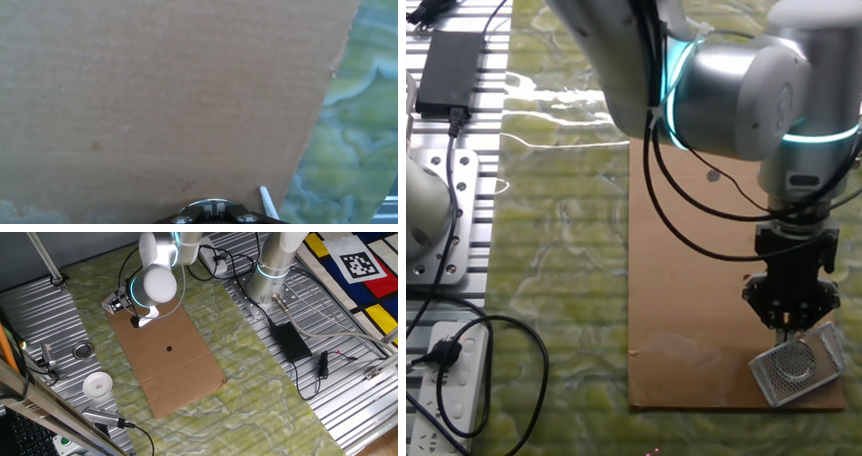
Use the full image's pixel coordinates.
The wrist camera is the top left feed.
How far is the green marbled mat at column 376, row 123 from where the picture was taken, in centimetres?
25.6cm.
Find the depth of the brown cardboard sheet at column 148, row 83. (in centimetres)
20.6cm.
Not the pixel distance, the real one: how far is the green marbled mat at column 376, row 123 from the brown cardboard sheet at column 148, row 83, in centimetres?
16.9cm.
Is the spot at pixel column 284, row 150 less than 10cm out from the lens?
No.
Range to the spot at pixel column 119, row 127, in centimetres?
21.9cm.
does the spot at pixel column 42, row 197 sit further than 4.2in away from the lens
Yes.
